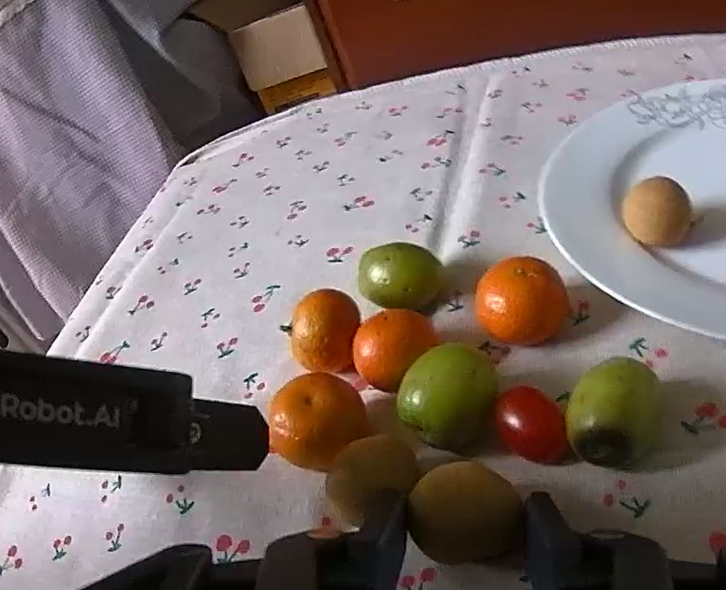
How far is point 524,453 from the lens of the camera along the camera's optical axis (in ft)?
0.561

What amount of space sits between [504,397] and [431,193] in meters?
0.160

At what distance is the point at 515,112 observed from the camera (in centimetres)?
35.4

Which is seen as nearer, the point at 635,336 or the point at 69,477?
the point at 635,336

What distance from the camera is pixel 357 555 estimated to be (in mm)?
97

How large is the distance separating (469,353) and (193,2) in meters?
0.573

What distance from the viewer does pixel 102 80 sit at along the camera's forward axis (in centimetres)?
55.5

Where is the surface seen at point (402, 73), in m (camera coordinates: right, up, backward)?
(0.025, 0.164, -0.445)

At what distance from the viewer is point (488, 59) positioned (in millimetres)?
421

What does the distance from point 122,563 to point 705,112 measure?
1.083ft

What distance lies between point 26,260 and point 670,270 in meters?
0.647

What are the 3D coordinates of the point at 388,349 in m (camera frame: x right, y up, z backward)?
(0.008, -0.018, -0.208)

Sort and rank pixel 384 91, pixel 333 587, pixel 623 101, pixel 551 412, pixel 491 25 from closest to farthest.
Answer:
pixel 333 587 < pixel 551 412 < pixel 623 101 < pixel 491 25 < pixel 384 91

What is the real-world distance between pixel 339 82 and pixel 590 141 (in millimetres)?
248

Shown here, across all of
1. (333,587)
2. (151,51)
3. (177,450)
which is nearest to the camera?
(333,587)

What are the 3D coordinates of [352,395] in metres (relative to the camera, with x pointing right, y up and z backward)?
(-0.004, -0.032, -0.202)

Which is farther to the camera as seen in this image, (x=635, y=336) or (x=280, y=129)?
(x=280, y=129)

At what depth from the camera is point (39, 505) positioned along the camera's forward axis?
0.792 ft

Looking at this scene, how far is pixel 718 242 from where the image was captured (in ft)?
0.689

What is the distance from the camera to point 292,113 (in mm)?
468

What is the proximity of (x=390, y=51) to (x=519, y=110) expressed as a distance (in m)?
0.129

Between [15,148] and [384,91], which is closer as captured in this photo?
[384,91]

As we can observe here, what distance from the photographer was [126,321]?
0.328 m
